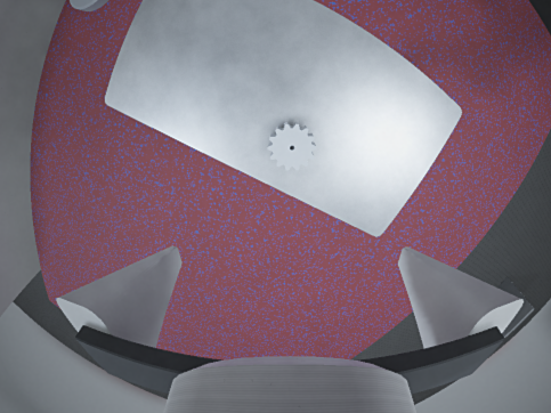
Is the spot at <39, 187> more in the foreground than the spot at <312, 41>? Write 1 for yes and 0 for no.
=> 0
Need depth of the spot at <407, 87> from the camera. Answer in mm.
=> 227 mm
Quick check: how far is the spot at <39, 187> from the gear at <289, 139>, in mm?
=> 463 mm
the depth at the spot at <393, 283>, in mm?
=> 362 mm
